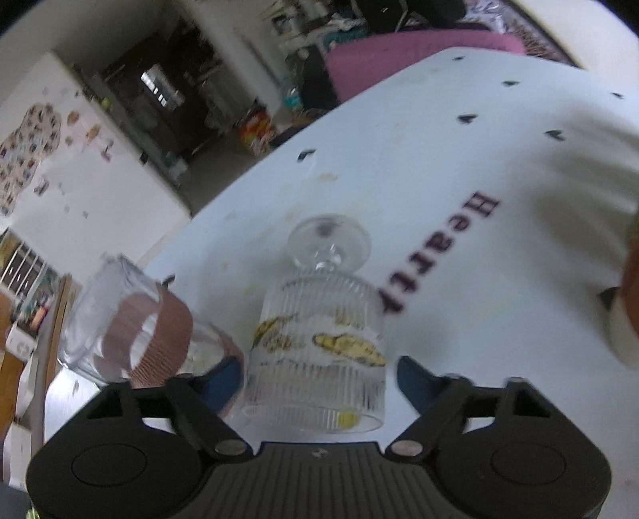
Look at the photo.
Estimate depth: the spot at pixel <80, 254>. [feet] Tell me briefly.
Looks like 5.7 feet.

What's the camera-distance offset of the spot at pixel <156, 157> beyond the spot at pixel <217, 60> in feet? Tell me briefly.
Close to 2.1 feet.

Find the depth of the spot at pixel <441, 302>. [feet] Tell me briefly.
Maybe 0.6 feet.

Looking at this photo, is the white table located at <479, 159> farther from the camera than the spot at pixel <256, 120>?
no

At what distance from the camera does the spot at pixel <304, 274> appear in feet? Tell me briefly.
The spot at pixel <304, 274> sits about 0.5 feet away.

In this picture, how far from the camera is the spot at pixel <183, 131> in feet? Tell me briefly.
Looks like 10.8 feet.

Quick check: how far is the spot at pixel <80, 254> from the white table located at <479, 159> in feet? Tell me briefly.
My estimate is 8.2 feet.

